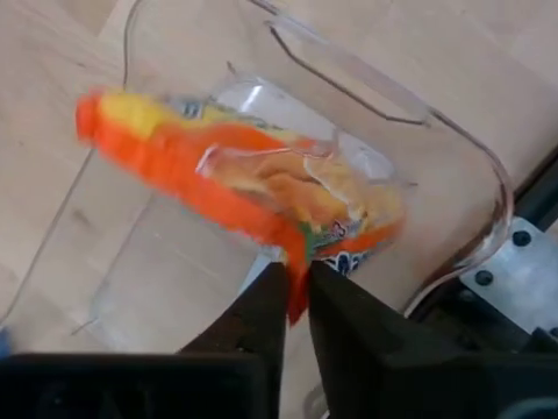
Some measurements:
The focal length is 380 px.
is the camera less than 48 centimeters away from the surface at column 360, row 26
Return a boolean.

true

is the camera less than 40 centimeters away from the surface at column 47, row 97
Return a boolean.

true

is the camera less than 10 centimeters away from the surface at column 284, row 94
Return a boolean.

false

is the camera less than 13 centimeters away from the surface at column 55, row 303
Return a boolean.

false

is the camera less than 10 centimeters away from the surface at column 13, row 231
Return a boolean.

false

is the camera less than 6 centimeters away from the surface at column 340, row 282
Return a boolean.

false

